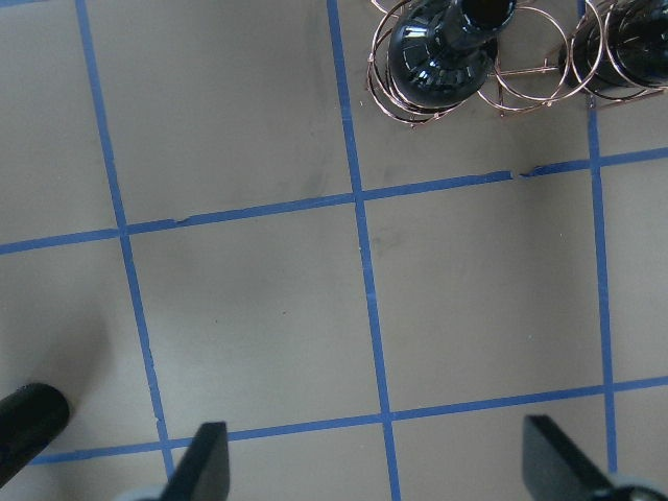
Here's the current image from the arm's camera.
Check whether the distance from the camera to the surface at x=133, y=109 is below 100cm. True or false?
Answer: true
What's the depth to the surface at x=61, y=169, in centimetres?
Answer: approx. 49.2cm
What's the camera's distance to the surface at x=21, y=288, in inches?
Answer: approx. 20.2in
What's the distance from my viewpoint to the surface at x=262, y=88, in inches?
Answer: approx. 18.8in
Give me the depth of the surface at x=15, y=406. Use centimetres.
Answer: approx. 47.3cm
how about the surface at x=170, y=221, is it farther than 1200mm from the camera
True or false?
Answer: false
